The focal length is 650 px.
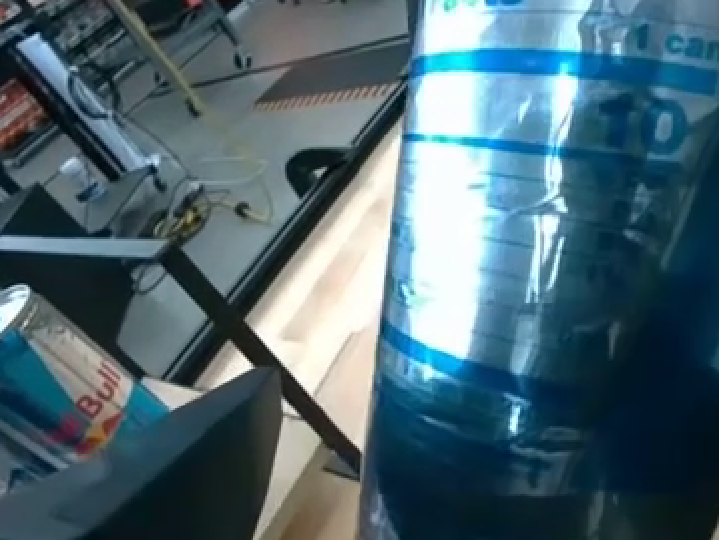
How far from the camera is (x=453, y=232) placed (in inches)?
2.96

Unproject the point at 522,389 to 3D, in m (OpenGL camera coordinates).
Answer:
(0.019, -0.014, -0.072)

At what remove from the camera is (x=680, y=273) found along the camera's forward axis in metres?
0.067

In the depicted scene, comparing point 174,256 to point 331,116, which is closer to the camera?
point 174,256

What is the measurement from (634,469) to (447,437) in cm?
2.2

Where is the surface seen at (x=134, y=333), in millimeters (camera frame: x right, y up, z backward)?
(-839, -241, -2529)

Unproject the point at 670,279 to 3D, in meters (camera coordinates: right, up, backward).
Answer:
(0.034, -0.001, -0.067)

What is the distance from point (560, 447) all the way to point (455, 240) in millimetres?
27

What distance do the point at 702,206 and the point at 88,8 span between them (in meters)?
5.123

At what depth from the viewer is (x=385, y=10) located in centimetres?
396.1

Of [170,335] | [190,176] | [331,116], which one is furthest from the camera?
[190,176]

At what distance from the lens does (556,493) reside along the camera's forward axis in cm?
7.3

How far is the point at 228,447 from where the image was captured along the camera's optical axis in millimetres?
86

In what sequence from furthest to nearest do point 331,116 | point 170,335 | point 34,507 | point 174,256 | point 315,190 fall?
point 331,116 > point 170,335 > point 315,190 > point 174,256 > point 34,507

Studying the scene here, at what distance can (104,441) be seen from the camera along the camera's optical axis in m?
0.334

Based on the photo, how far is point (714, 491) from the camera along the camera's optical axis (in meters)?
0.077

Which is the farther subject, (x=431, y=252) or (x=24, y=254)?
(x=24, y=254)

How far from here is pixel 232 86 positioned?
4.285 meters

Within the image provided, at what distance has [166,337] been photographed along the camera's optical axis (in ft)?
7.866

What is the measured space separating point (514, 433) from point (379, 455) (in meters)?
0.023

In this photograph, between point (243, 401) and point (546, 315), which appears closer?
point (546, 315)

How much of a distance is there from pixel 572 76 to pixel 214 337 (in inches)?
19.88
